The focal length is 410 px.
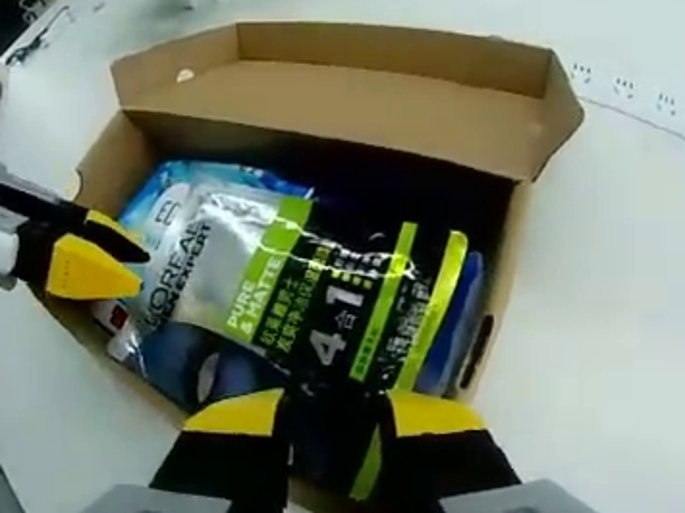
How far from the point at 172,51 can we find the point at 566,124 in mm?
311

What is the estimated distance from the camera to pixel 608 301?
20.7cm

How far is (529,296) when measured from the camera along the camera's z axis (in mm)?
224

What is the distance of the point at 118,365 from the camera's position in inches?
7.29

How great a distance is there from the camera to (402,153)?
0.600ft

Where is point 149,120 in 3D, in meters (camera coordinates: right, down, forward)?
(-0.145, -0.100, 0.268)

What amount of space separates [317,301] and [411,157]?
0.079 meters

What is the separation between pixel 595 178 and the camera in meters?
0.241

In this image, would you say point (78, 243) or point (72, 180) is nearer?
point (78, 243)

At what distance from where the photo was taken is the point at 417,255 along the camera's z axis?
17.4 centimetres

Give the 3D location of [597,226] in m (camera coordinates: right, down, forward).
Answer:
(0.166, -0.015, 0.228)

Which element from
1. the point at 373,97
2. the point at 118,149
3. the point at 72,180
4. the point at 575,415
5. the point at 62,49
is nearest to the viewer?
the point at 575,415

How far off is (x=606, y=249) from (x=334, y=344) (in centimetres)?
18.2

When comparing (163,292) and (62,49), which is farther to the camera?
(62,49)

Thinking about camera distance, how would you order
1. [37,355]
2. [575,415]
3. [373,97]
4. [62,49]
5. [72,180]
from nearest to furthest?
[575,415] < [373,97] < [37,355] < [72,180] < [62,49]

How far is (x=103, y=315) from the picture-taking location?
259mm

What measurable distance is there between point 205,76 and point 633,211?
0.363m

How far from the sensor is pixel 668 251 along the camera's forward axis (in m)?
0.205

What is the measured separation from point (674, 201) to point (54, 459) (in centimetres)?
52.0

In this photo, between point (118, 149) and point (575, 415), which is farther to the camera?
point (118, 149)

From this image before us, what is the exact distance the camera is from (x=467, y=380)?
14.3cm

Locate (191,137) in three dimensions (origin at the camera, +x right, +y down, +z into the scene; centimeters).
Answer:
(-10.6, -8.2, 26.2)

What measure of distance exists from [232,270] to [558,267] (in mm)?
189
